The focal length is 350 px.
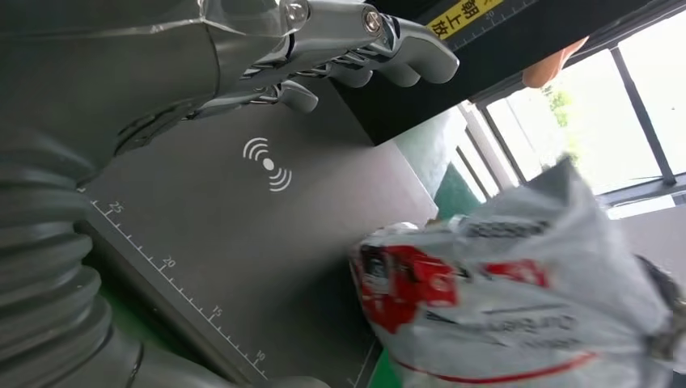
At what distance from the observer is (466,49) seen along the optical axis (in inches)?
12.92

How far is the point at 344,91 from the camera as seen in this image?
0.426 m

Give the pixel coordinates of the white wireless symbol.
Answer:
(268, 164)

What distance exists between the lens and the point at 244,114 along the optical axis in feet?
1.018
